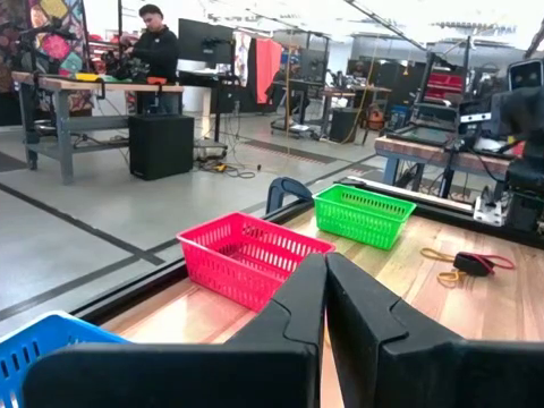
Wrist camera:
Q: What's the z-distance of the spot at pixel (x=458, y=32) from the camera in feet?
A: 12.9
Q: So how far away from us is the spot at pixel (x=117, y=231) in this picture in feet?
A: 8.2
Q: Looking at this photo, would you say the spot at pixel (x=402, y=104) is nearer to the camera than the spot at pixel (x=186, y=143)? (yes/no)
A: no
Q: Estimate depth: the spot at pixel (x=42, y=20). Report lengths in feet.
A: 11.2
Q: Looking at this photo, what's the depth of the spot at pixel (x=23, y=81) in feet?
A: 10.3
Q: At what distance from the camera does the spot at pixel (x=524, y=210) appear in feet?
A: 2.1
Q: What distance separates the spot at pixel (x=23, y=81) from the spot at pixel (x=402, y=104) in feet?
A: 14.0
Q: Find the real distance, not the image one, between the spot at pixel (x=524, y=210) and the spot at pixel (x=458, y=32). Report lengths in feet.
A: 13.6
